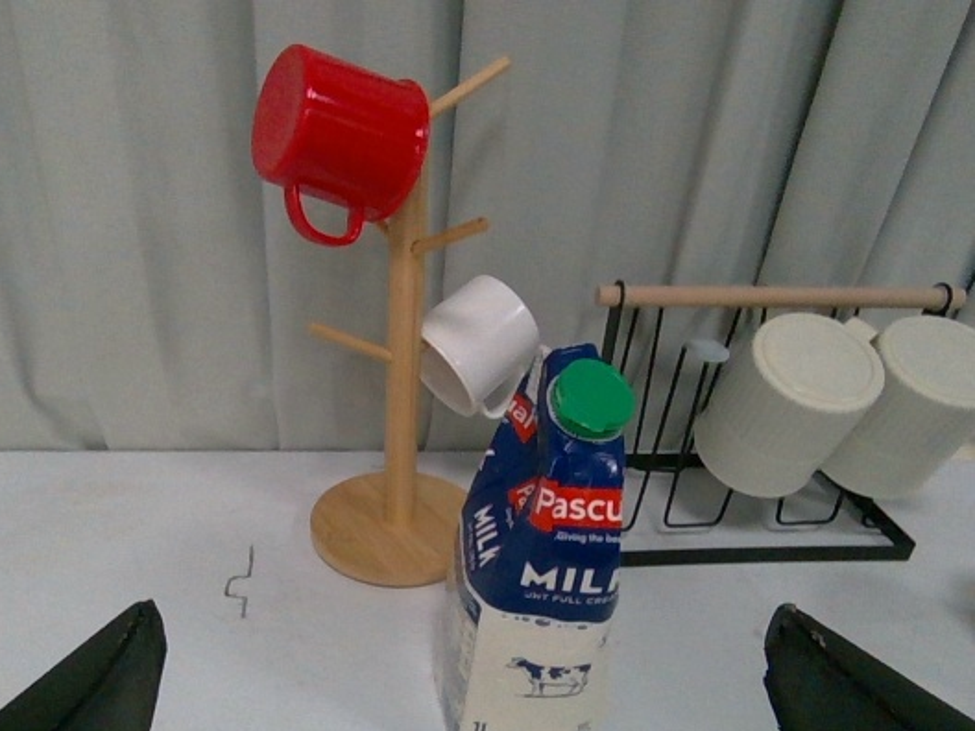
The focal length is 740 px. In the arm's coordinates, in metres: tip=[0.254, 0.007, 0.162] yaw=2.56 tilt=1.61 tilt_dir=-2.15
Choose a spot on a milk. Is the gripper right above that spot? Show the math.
Milk: at (541, 565)
Going straight down, the gripper lands: below the image
Offset right in the image ~ 0.057 m
Offset up in the image ~ 0.159 m
Image right, in the arm's axes = (cos(yaw), sin(yaw)) = (cos(2.56), sin(2.56)) = (-0.836, 0.549)
Image up, in the arm's axes = (-sin(yaw), cos(yaw)) = (-0.549, -0.836)
Move = offset right * image right + offset up * image up = 0.057 * (-0.836, 0.549) + 0.159 * (-0.549, -0.836) = (-0.135, -0.102) m
New position = tip + move = (0.254, 0.007) + (-0.135, -0.102) = (0.119, -0.095) m
Distance to move = sqrt((-0.135)**2 + (-0.102)**2) = 0.169 m
Lined up (within 0.02 m)? 0.169 >= 0.02, so no
